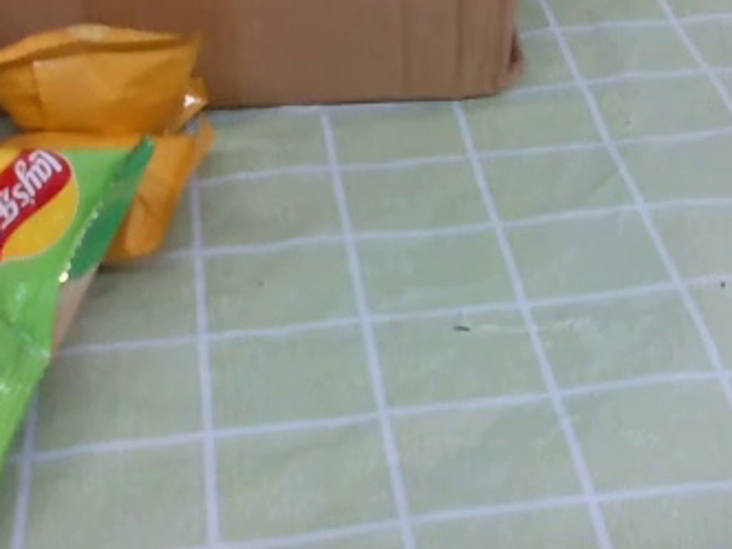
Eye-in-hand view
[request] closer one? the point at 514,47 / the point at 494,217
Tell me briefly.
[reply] The point at 494,217 is closer.
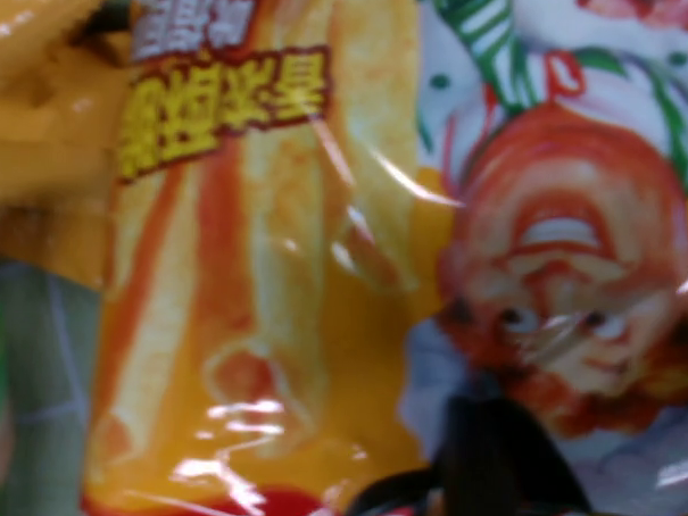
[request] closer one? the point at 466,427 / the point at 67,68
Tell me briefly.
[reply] The point at 466,427 is closer.
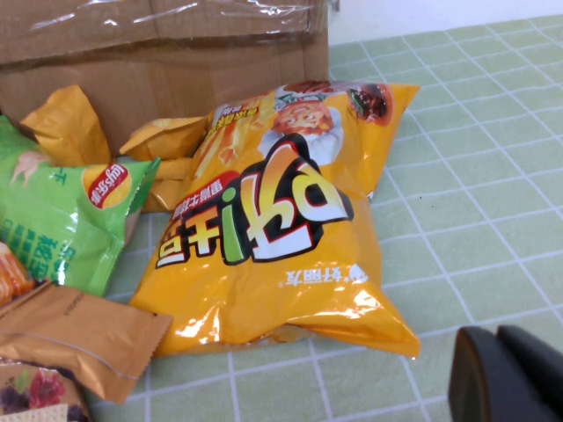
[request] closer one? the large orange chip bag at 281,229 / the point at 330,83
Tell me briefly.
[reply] The large orange chip bag at 281,229 is closer.
